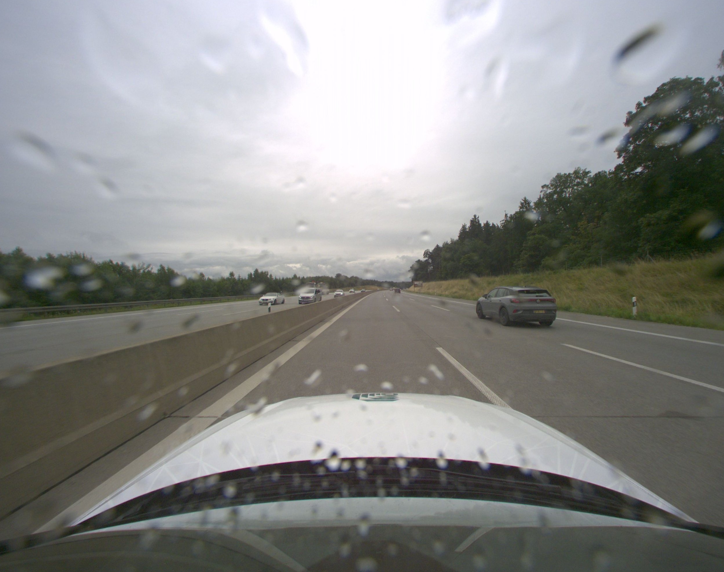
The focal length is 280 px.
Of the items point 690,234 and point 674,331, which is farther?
point 690,234

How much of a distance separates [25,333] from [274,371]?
47.2ft

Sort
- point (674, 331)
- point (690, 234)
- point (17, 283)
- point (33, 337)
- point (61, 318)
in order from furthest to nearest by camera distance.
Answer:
point (17, 283) > point (690, 234) > point (61, 318) > point (33, 337) > point (674, 331)

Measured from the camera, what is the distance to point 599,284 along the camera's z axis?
22.1m

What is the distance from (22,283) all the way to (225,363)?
63925mm

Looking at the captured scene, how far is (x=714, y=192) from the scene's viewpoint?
2422 centimetres

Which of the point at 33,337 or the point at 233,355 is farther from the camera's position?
the point at 33,337

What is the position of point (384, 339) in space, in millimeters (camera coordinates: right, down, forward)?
(698, 1594, 8497)

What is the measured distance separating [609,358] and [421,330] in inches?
208

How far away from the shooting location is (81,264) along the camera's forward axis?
176 ft

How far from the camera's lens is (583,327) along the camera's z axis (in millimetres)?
10429

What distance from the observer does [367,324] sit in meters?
12.0

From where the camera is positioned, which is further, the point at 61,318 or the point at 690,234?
the point at 690,234

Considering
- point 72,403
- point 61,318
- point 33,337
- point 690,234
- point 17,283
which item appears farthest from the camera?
point 17,283

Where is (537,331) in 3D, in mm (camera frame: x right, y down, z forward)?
(6055, 1554, 9436)

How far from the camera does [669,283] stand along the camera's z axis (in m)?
16.7

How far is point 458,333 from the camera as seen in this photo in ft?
31.1

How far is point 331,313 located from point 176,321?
8.70m

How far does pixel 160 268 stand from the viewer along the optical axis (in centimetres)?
7578

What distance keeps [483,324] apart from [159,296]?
79.9 m

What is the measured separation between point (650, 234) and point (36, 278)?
276ft

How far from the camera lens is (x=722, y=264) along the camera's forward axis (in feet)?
49.4

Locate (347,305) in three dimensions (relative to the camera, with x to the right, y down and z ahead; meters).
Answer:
(-1.28, 1.74, 25.87)
